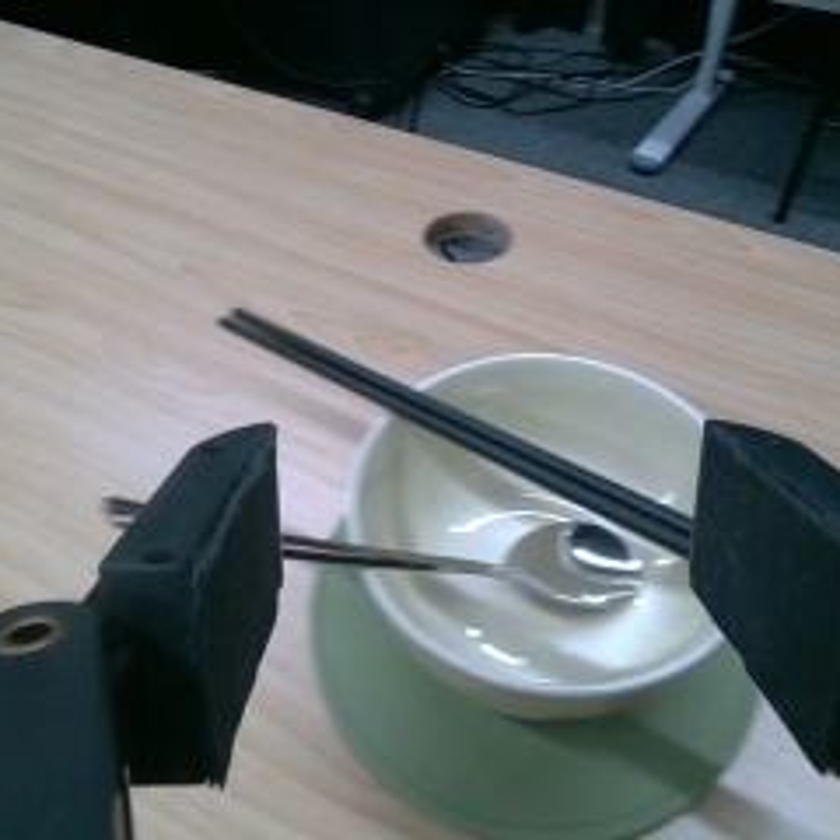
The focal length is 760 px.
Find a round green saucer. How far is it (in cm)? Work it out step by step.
Location: (596, 778)
Edge pixels: (325, 684), (722, 766)
Size in the image = √((722 − 325)² + (766 − 684)²) = 405 px
True size ≈ 13.1 cm
Depth = focal length × true size / size in the image = 760 × 13.1 / 405 = 24.6 cm
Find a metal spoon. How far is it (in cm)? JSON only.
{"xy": [568, 565], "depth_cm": 25.3}
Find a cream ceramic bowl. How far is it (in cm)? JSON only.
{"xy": [554, 663], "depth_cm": 24.5}
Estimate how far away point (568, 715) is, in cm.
21.0
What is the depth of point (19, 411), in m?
0.345
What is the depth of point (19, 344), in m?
0.374
